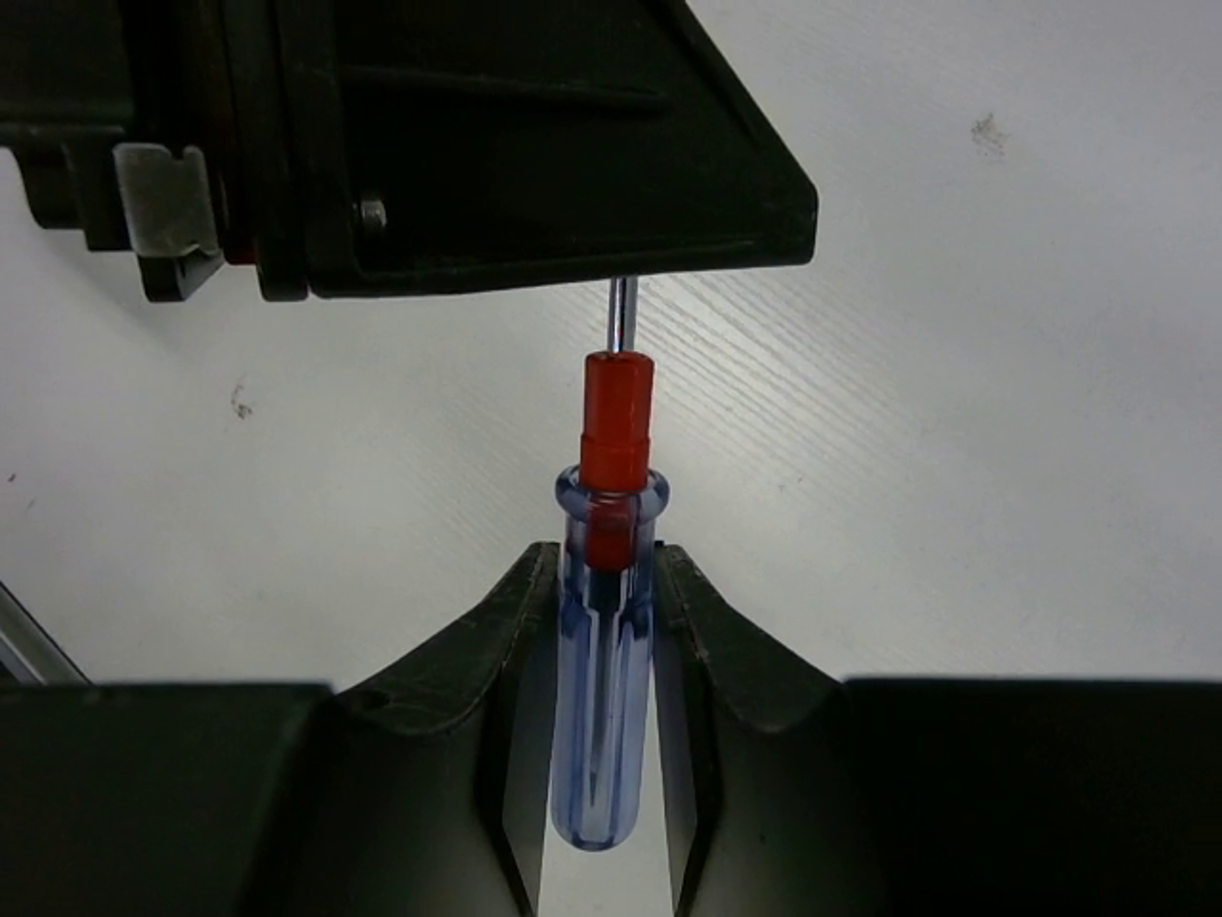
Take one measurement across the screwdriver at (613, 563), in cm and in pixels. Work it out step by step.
Actual span ≈ 1.6 cm
Endpoints: (563, 562), (652, 564)
Span in pixels = sqrt((652 - 563)^2 + (564 - 562)^2) = 89 px
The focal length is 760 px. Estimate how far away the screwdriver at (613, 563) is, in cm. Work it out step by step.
Distance from the camera = focal length * actual span / span in pixels = 760 * 1.6 / 89 = 13.7 cm
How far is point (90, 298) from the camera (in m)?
0.378
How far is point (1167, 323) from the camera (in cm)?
29.3
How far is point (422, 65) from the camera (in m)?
0.091
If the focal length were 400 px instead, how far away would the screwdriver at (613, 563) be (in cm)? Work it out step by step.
Distance from the camera = focal length * actual span / span in pixels = 400 * 1.6 / 89 = 7.2 cm
